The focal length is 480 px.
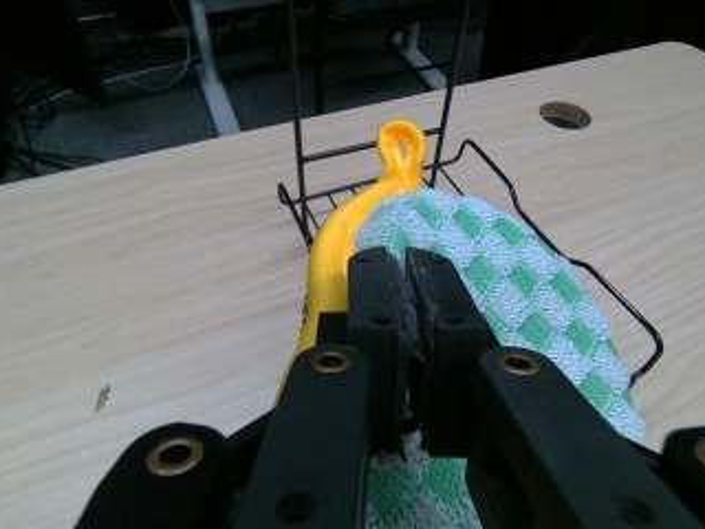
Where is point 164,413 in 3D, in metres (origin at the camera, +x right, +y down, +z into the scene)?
(-0.105, 0.083, 0.265)

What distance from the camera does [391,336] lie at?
3.09 inches

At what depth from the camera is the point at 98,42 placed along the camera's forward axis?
189.3 cm

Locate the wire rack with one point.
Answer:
(373, 179)

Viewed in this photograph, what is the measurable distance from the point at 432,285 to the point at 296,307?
0.747 ft

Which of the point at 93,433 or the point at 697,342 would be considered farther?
the point at 697,342

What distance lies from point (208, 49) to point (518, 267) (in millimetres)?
1678

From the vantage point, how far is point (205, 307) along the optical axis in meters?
0.312

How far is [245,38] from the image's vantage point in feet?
6.368

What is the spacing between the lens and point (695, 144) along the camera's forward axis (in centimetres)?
44.5

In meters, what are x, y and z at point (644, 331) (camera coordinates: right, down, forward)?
(0.189, 0.044, 0.306)

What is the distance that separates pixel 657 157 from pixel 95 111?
67.13 inches

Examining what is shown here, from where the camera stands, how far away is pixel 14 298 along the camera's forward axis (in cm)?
31.3

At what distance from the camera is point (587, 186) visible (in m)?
0.401

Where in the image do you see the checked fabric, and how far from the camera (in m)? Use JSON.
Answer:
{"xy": [505, 289], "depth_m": 0.131}

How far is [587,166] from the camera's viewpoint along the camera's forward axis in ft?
1.376

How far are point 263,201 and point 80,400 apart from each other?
0.613ft

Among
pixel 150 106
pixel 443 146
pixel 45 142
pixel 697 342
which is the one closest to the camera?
pixel 697 342

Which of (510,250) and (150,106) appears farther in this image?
(150,106)
